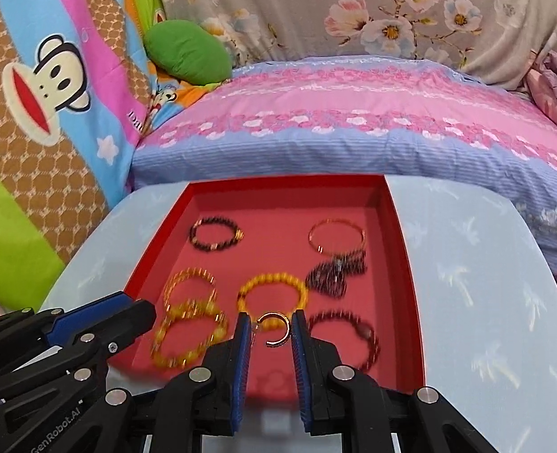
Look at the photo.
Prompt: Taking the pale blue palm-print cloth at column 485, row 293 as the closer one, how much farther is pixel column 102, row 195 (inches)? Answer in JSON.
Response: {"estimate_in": 8.3}

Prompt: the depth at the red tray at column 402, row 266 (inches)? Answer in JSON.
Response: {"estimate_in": 8.1}

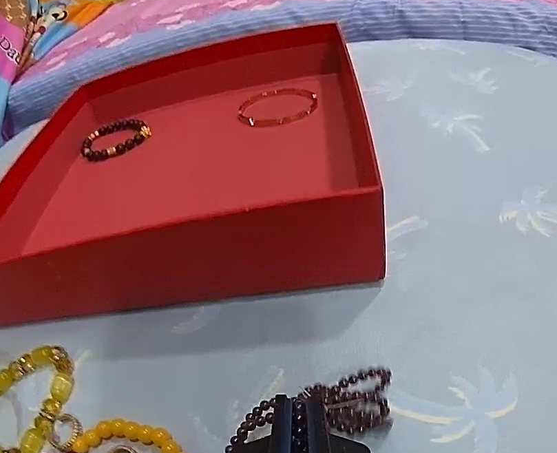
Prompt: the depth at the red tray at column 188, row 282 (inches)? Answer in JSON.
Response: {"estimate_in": 7.1}

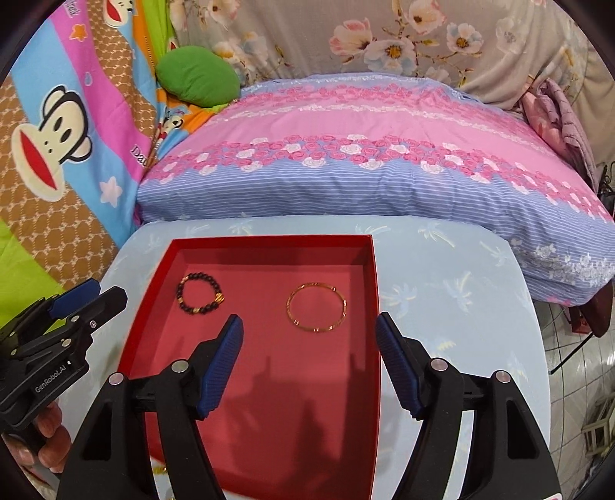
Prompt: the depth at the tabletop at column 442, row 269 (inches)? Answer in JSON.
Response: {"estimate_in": 9.6}

